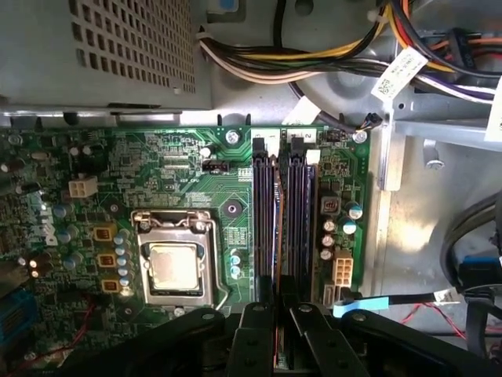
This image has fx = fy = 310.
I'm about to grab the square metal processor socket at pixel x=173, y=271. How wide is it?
3.1cm

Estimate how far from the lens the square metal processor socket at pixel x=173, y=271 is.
19.8cm

